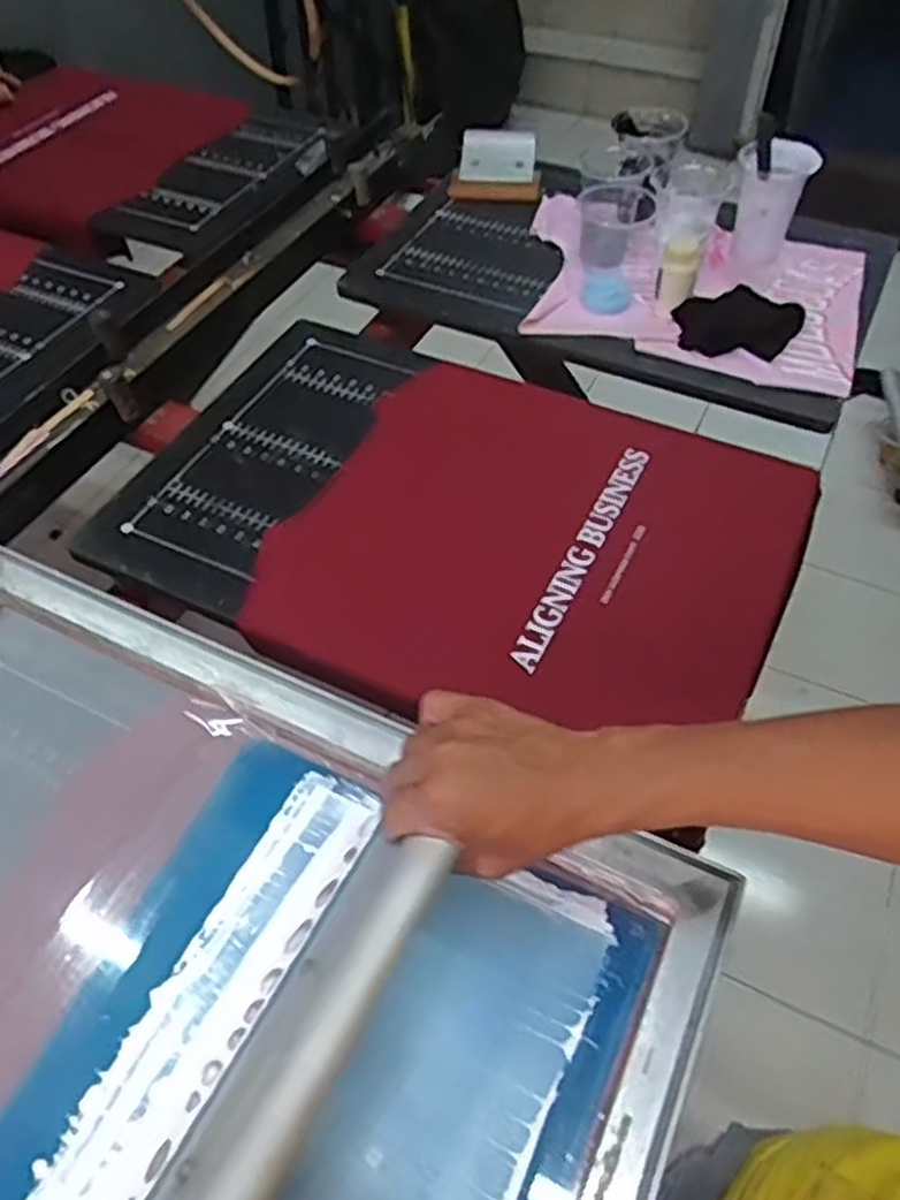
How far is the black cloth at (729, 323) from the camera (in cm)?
99.7
